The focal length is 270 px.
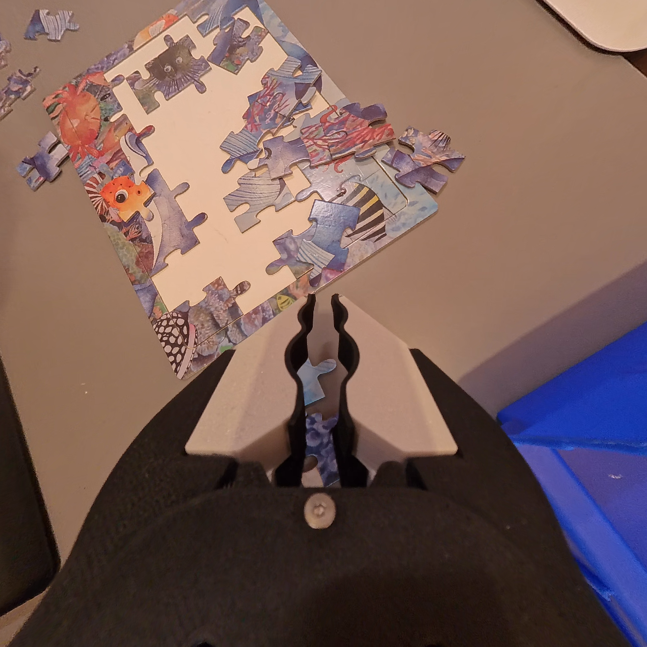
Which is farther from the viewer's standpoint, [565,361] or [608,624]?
[565,361]

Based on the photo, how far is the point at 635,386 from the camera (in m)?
0.09

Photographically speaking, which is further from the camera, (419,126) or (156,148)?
(156,148)

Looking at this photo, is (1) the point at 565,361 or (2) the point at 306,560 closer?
(2) the point at 306,560

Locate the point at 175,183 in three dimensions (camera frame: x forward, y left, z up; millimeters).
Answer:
(218, 118, 112)

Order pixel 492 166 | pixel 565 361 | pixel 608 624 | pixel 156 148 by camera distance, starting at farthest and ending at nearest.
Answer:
pixel 156 148 > pixel 492 166 > pixel 565 361 > pixel 608 624

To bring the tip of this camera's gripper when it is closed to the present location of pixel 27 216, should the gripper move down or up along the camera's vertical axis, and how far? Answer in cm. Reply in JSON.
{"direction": "up", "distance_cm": 7.7}

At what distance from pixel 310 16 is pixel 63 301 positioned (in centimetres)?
30.7

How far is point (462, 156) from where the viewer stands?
0.19 metres

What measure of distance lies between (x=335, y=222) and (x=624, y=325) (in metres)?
0.18

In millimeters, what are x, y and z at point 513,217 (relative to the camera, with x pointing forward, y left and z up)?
(176, -123, 68)

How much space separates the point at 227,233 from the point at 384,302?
127mm

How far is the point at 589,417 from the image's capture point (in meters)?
0.09

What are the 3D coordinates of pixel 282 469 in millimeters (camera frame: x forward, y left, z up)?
(170, 25, -92)

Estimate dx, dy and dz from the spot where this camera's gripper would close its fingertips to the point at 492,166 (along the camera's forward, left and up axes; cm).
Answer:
(3.1, -11.4, 9.1)

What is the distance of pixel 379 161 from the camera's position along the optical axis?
0.20m

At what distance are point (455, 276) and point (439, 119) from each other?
0.386 feet

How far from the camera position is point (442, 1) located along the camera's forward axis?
20.9 centimetres

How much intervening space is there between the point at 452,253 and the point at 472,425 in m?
0.14

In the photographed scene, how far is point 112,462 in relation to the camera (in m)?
0.19

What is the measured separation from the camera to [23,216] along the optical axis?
0.772 ft

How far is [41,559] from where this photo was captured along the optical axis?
17.7 cm

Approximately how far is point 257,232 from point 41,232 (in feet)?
0.63

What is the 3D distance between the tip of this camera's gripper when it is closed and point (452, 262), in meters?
0.09

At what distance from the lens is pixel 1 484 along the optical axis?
0.18 metres

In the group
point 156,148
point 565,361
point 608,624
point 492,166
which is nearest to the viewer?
point 608,624

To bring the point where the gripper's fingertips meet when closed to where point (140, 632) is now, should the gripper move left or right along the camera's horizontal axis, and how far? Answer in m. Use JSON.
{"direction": "left", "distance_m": 0.025}
